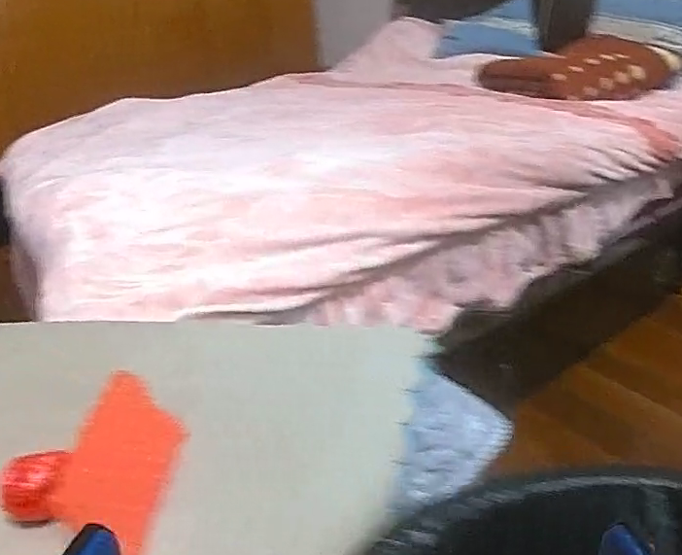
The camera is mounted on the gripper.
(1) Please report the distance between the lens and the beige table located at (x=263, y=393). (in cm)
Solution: Approx. 43.7 cm
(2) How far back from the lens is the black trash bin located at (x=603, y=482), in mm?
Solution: Approx. 309 mm
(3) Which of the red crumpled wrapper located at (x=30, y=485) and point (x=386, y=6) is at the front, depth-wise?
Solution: The red crumpled wrapper located at (x=30, y=485)
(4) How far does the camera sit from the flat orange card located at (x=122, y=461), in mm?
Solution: Approx. 326 mm
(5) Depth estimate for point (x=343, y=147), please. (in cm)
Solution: Approx. 104.4 cm
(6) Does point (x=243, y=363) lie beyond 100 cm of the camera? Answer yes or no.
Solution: No
